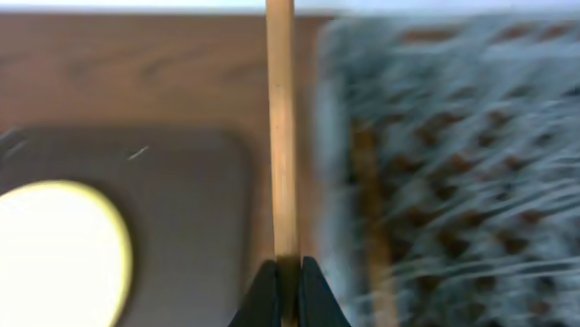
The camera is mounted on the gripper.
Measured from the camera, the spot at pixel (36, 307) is 286 mm away.
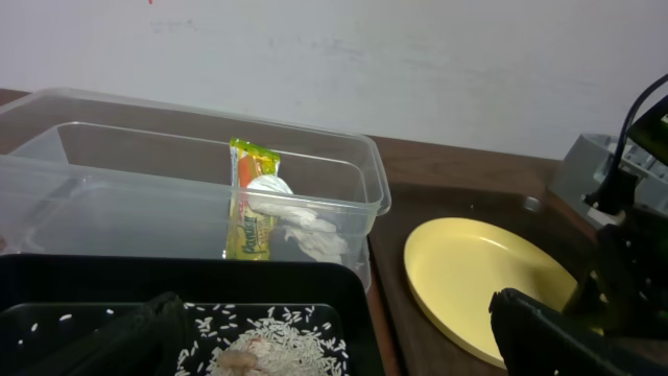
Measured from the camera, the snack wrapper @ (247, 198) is 246 mm away.
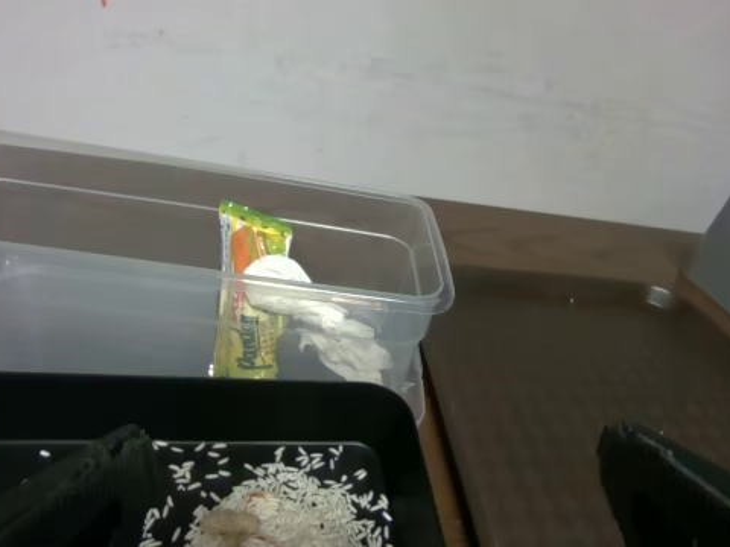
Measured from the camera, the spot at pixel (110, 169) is 343 mm away.
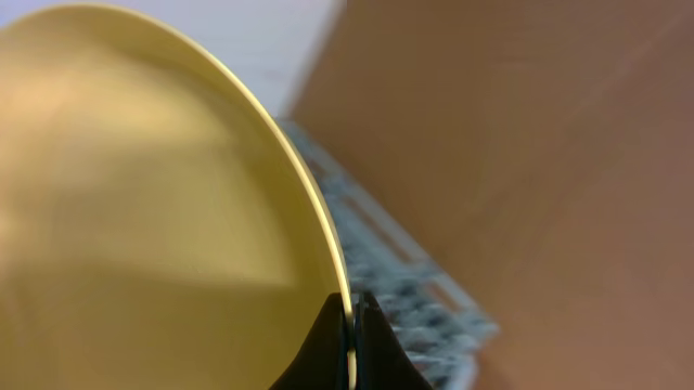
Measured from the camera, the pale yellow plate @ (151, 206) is 140 mm away.
